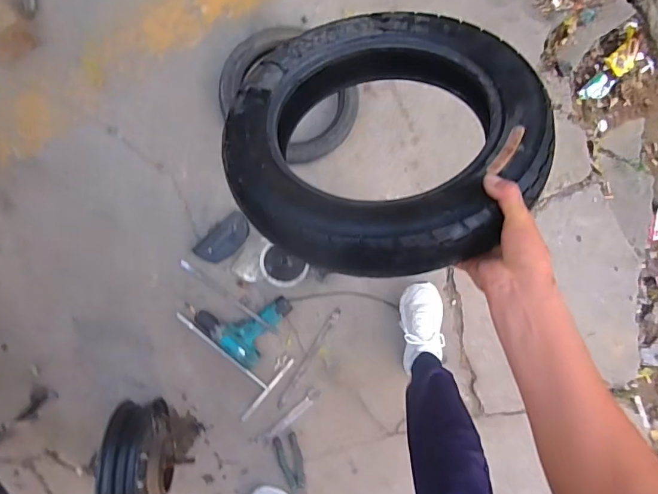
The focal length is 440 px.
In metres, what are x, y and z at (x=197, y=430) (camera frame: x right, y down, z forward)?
(-0.314, 0.441, 1.088)

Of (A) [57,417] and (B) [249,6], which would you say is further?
(B) [249,6]

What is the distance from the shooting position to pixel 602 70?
4.329 ft

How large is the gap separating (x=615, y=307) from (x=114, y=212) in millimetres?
1398

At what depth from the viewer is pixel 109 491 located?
0.817 metres

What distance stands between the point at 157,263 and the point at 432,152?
0.762 m

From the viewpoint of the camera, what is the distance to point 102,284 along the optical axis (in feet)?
3.599

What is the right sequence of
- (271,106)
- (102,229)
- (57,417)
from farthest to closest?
(102,229) > (57,417) > (271,106)

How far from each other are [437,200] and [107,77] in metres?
1.009

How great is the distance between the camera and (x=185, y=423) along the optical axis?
1085 millimetres

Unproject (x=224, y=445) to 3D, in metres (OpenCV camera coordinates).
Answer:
(-0.251, 0.481, 1.093)

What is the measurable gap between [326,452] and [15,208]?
0.956 metres

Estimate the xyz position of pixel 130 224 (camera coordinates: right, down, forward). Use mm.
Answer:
(-481, -56, 1109)

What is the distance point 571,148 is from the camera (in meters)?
1.270

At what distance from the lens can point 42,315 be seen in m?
1.083

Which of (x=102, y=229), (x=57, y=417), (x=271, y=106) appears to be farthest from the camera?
(x=102, y=229)

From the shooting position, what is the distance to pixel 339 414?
1.139m

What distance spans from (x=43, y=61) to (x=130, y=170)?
12.41 inches

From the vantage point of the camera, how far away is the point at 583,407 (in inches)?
13.20

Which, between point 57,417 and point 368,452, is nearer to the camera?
point 57,417

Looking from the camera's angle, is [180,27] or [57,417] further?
[180,27]

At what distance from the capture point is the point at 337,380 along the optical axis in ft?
3.754

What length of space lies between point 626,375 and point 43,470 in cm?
152.7
